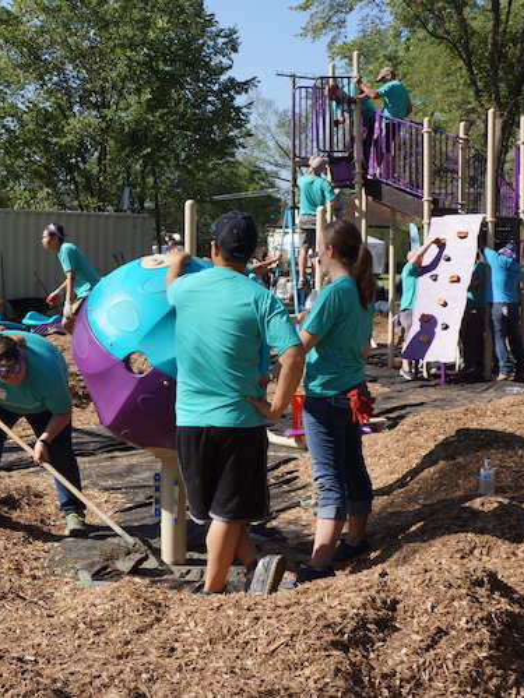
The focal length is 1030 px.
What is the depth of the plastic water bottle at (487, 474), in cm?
555.5
